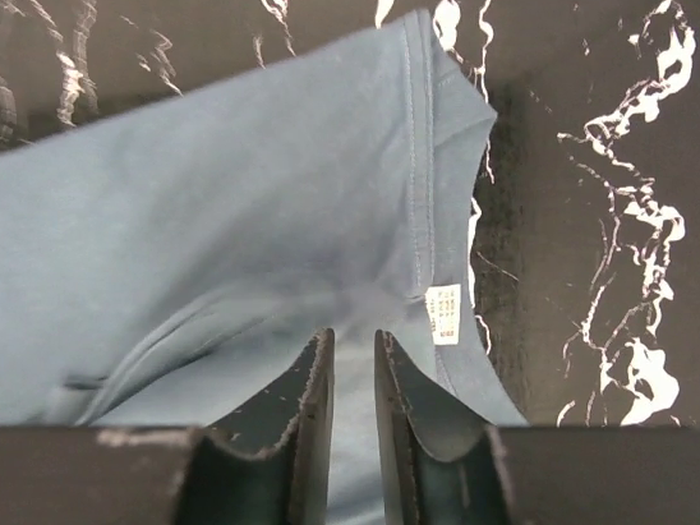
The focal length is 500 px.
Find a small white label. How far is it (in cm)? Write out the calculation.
Location: (443, 300)
Edge pixels: (443, 286), (443, 344)
Span in the image = 344 - 286 = 58 px
Real span ≈ 2.6 cm
Depth = focal length · real span / span in the image = 500 · 2.6 / 58 = 22.4 cm
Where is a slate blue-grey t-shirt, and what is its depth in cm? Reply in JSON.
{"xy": [147, 259], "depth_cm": 21.3}
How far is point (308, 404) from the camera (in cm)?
9.1
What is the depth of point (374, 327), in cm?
22.4
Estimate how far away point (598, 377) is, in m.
0.240
